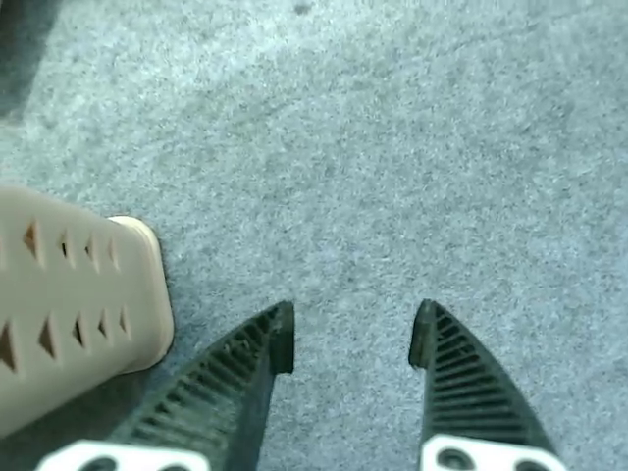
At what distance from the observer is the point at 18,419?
104mm

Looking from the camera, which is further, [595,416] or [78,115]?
[78,115]

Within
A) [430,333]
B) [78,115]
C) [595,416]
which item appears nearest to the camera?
[430,333]

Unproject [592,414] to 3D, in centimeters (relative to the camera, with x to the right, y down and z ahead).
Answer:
(12.0, 8.0, 20.0)

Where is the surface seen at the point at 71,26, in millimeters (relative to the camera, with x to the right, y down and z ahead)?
(-131, -108, 228)

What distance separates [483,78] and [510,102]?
19 mm

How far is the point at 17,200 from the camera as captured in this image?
0.111 m

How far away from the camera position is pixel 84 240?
0.473 feet

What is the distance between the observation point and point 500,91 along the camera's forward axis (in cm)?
22.6

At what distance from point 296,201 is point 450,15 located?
12.8 centimetres

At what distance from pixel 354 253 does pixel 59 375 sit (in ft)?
0.423

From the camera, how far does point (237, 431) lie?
80 millimetres

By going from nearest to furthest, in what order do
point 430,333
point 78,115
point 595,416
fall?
1. point 430,333
2. point 595,416
3. point 78,115

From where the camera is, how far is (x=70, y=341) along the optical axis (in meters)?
0.125

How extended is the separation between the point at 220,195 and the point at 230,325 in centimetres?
6.2

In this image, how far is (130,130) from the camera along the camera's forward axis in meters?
0.220

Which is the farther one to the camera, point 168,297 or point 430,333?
point 168,297

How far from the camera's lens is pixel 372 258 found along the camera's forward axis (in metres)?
0.211

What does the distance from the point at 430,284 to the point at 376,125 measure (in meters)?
0.083

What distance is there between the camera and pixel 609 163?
0.220 meters

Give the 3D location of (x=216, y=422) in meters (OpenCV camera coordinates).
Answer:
(-0.020, 0.034, 0.081)

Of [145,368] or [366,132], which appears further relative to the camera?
[366,132]

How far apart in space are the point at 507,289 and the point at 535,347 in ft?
0.094
